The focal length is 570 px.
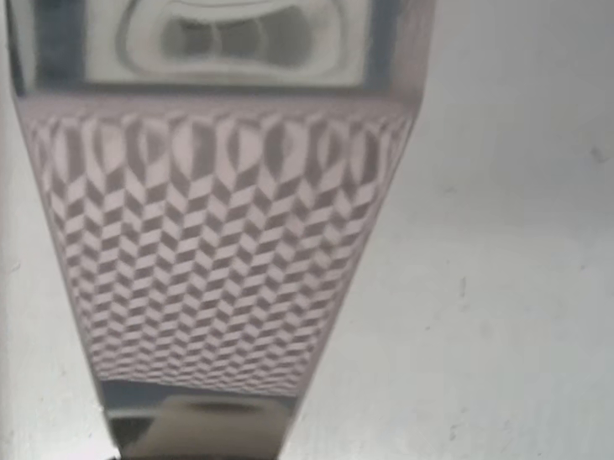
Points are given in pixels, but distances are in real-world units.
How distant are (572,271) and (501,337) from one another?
2.7cm

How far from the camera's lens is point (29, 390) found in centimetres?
21.1

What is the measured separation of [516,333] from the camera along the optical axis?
8.12 inches

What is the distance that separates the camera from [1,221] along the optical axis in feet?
0.679

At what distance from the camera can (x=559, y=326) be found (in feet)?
0.676

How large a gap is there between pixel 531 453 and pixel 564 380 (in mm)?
25

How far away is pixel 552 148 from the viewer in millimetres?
203

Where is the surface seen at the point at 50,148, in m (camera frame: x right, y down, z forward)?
(-0.027, -0.008, 0.057)

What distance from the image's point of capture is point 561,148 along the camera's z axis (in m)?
0.203

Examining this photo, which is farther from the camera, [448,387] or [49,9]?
[448,387]

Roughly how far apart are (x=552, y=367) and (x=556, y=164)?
5.9cm

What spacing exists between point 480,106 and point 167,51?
0.525 feet

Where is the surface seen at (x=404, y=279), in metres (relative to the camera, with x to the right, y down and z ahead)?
(0.030, 0.017, 0.206)

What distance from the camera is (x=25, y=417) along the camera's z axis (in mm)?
212

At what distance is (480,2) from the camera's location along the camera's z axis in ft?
0.660

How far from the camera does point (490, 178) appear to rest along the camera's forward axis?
204 mm

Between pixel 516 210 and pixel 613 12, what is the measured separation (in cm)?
5.4

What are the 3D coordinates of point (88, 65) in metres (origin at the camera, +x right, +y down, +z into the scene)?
(-0.022, -0.015, 0.055)

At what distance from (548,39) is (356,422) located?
0.124m
